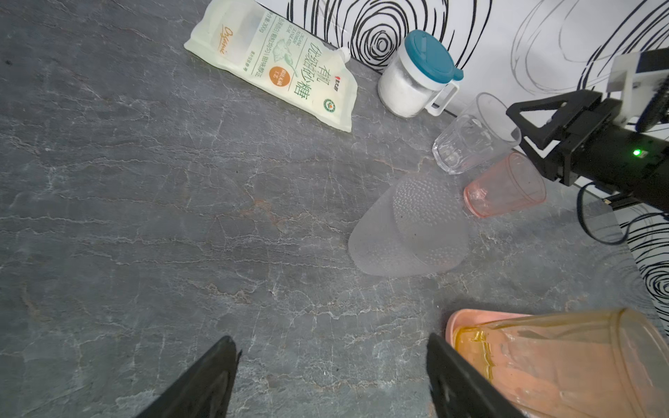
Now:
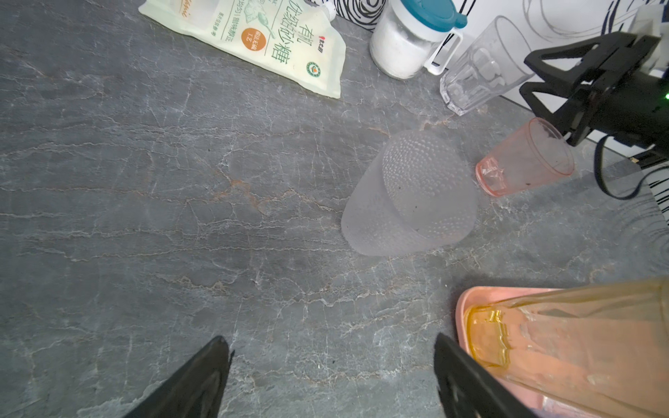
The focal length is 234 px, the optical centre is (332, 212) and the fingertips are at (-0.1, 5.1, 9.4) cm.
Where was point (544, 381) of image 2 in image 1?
[521, 396]
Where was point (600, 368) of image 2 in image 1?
[568, 383]
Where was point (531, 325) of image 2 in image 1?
[511, 344]
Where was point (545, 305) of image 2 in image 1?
[523, 327]
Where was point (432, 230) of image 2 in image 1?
[429, 256]
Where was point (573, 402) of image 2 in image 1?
[547, 415]
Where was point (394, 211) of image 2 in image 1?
[400, 239]
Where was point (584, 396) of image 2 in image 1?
[556, 409]
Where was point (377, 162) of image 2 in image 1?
[388, 196]
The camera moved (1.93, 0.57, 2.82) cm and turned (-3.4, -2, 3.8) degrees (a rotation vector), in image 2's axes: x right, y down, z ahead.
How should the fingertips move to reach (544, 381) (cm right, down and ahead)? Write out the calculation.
Same point in image 1: (521, 396)
Lens distortion: small, but non-square pixels can throw off triangulation
Depth ≈ 16.9 cm
Right of the camera ≈ 15.3 cm
Down from the camera ≈ 11.4 cm
From the fingertips = (right, down, depth) − fingertips = (15.3, 11.4, 16.9) − (-0.1, 5.1, 9.4) = (15.4, 6.3, 7.5) cm
If I closed now, would that point be between the fingertips? no
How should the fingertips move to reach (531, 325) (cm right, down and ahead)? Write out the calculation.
Same point in image 1: (511, 344)
Lens distortion: small
Corrected for the turn = (511, 344) rotated by (3.4, 2, -3.8) degrees = (527, 317)
Parallax in y = 317 − 325 = -8 px, too small to triangulate
Depth ≈ 17.9 cm
Right of the camera ≈ 15.3 cm
Down from the camera ≈ 8.0 cm
From the fingertips = (right, down, depth) − fingertips = (15.3, 8.0, 17.9) − (-0.1, 5.1, 9.4) = (15.4, 2.9, 8.5) cm
If I closed now, would that point be between the fingertips? no
